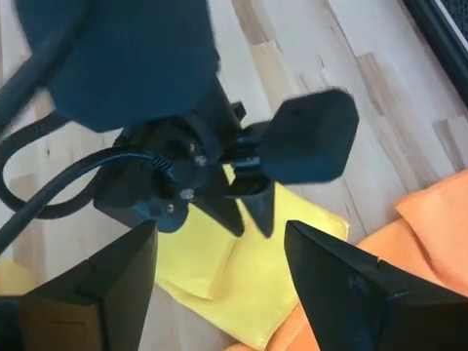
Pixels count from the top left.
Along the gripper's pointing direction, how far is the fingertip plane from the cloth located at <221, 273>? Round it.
0.19 metres
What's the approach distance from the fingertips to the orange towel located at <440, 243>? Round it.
0.18 metres
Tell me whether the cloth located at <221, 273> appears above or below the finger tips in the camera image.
below
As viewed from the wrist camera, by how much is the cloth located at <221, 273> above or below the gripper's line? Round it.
down: 0.16 metres
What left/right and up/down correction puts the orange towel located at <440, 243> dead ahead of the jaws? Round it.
right: 0.24 metres / down: 0.12 metres
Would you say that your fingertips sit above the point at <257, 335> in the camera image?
yes
